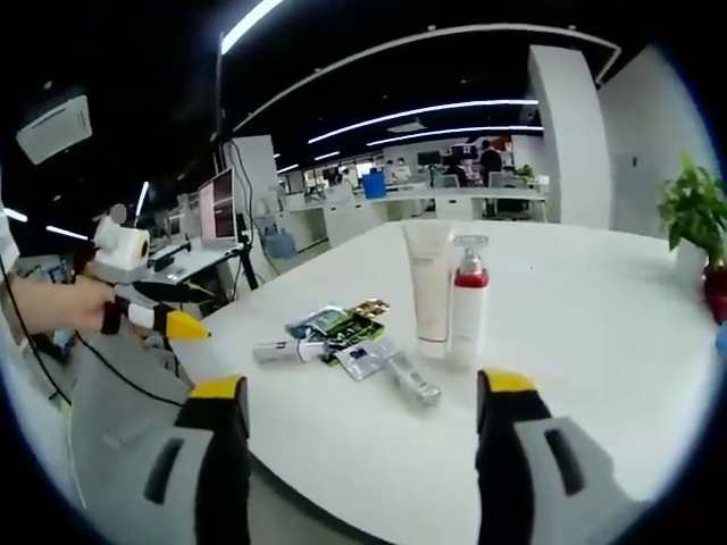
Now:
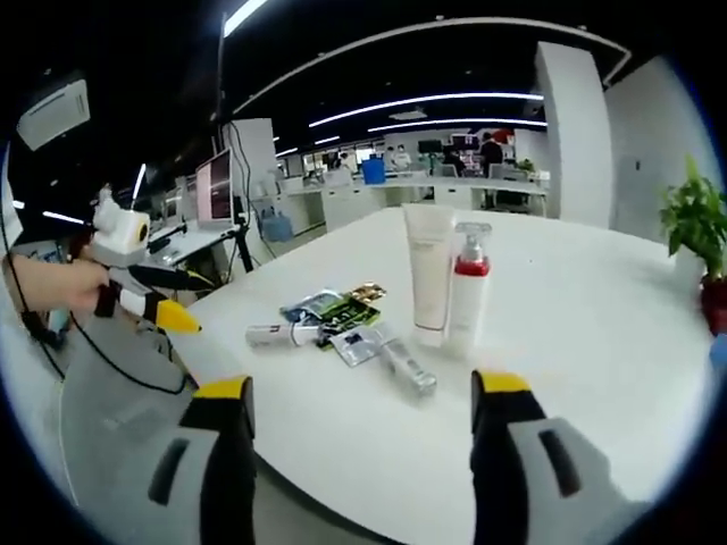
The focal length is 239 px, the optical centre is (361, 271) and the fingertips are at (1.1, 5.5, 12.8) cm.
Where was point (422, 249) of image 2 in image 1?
[421, 263]
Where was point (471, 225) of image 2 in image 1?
[469, 238]
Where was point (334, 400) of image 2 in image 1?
[340, 413]
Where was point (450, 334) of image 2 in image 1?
[452, 345]
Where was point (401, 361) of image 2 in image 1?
[406, 374]
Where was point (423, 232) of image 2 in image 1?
[422, 247]
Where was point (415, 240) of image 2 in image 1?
[415, 254]
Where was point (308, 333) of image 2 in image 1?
[314, 349]
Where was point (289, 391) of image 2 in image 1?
[295, 405]
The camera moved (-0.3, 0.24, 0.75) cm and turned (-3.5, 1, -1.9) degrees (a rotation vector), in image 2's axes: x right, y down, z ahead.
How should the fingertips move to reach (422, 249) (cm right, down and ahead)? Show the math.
In image 1: (421, 263)
Lens distortion: small
With the camera's turn undone = (421, 263) rotated by (3.5, -1, 1.9) degrees = (417, 250)
Disparity in x = 417 - 422 = -5 px, too small to triangulate
Depth by eye ~ 25.4 cm
Right of the camera = (x - centre x) * depth / focal length = (422 - 361) * 25.4 / 239 = 6.5 cm
Down from the camera = (y - centre y) * depth / focal length = (249 - 271) * 25.4 / 239 = -2.3 cm
Offset = (right, down, depth) - fingertips = (6.5, -2.3, 25.4) - (1.1, 5.5, 12.8) = (5.4, -7.8, 12.6) cm
Between the fingers? no
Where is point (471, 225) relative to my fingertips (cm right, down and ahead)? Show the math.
In image 1: (469, 238)
Lens distortion: small
With the camera's turn undone = (469, 238) rotated by (3.5, -1, 1.9) degrees = (466, 227)
Disparity in x = 466 - 471 = -5 px, too small to triangulate
Depth by eye ~ 22.7 cm
Right of the camera ~ 11.5 cm
Down from the camera ~ -4.8 cm
Offset = (right, down, depth) - fingertips = (11.5, -4.8, 22.7) - (1.1, 5.5, 12.8) = (10.4, -10.3, 9.9) cm
Between the fingers? no
